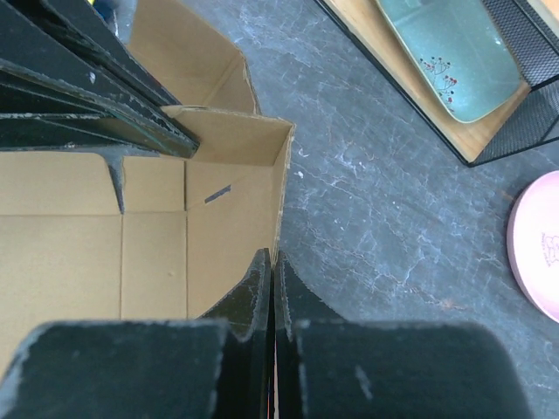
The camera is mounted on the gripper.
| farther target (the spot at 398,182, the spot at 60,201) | spot at 398,182 |
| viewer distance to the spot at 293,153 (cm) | 38 |
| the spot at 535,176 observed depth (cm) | 46 |
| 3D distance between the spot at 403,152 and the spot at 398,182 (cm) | 4 |
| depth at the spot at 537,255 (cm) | 44 |
